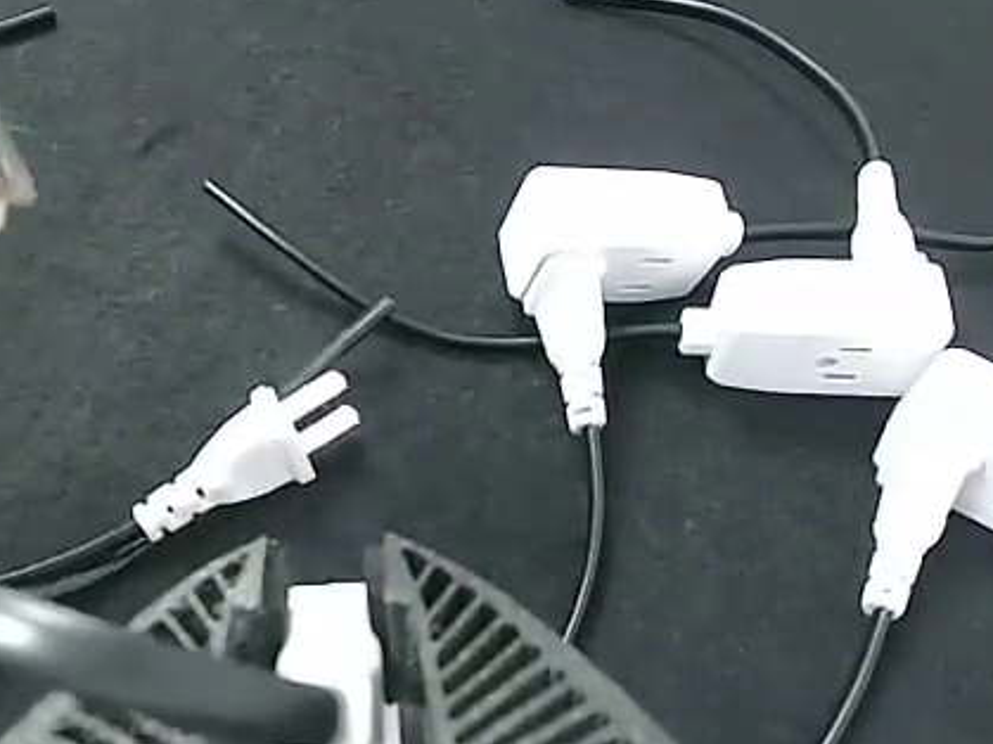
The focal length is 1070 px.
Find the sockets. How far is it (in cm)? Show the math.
Pixel: (818, 325)
Edge pixels: (736, 388), (920, 254)
Size in the image = √((920 − 736)² + (388 − 254)²) = 228 px
Real size ≈ 4.9 cm
Depth = focal length × real size / size in the image = 1070 × 4.9 / 228 = 23.0 cm
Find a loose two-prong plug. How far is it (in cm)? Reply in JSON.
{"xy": [252, 453], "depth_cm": 22.4}
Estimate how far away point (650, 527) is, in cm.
23.5
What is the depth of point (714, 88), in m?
0.31
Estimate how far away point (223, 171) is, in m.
0.29
